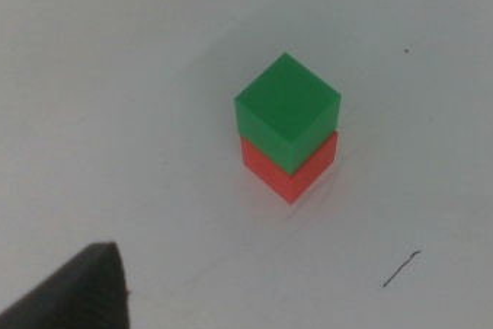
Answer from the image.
Question: Tell me whether the green cube is left or right of the end effector.
1: left
2: right
Answer: 1

Question: Find the distance between the green cube and the camera.
1: 62.9 centimeters
2: 94.8 centimeters
3: 27.7 centimeters
4: 41.7 centimeters
Answer: 4

